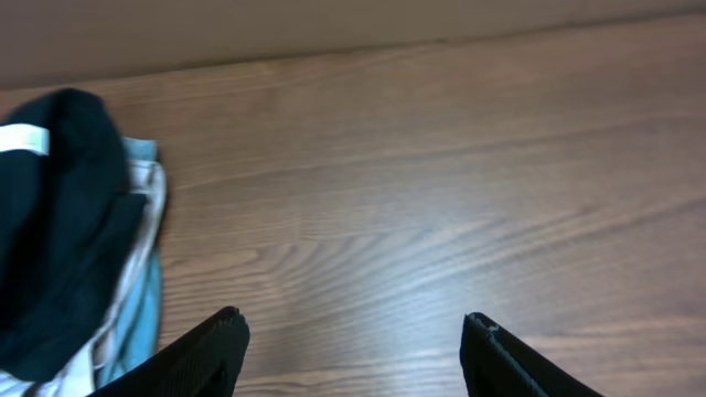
Query: Estimate the left/right move needed to align the gripper with the small white tag.
Result: 24.6 centimetres left, approximately.
Query: What's the along-axis gap between the gripper tips and the black garment seen at column 70, row 211?
Result: About 16.2 centimetres, forward only.
Query: From the jaws, how far left or right is the black garment seen at column 70, row 211?
Result: 21.1 centimetres left, approximately.
Query: Tool tip moves 30 centimetres along its heading. Still short of the small white tag afterwards?
Result: No.
